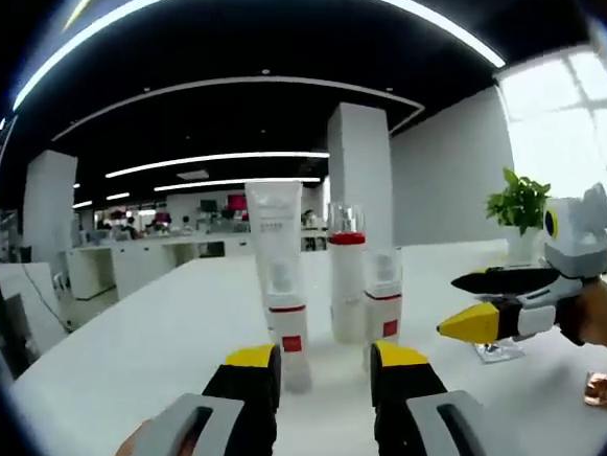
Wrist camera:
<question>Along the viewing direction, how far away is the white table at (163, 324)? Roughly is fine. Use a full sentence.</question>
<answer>From the lens, the white table at (163, 324) is about 1 foot away.</answer>
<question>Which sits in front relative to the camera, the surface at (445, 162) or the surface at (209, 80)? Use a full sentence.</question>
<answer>Between the surface at (445, 162) and the surface at (209, 80), the lens is nearest to the surface at (209, 80).</answer>
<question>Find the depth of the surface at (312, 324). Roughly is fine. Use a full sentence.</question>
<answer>The picture puts the surface at (312, 324) at a depth of 1 foot.</answer>
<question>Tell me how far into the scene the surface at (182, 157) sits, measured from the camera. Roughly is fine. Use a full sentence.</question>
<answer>The surface at (182, 157) appears at a camera distance of 14 feet.</answer>
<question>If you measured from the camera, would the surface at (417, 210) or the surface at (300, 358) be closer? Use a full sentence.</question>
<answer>The surface at (417, 210) and the surface at (300, 358) differ in depth, and the closer of them is the surface at (300, 358).</answer>
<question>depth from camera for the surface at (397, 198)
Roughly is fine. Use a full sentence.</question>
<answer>The depth of the surface at (397, 198) is 12 feet.</answer>
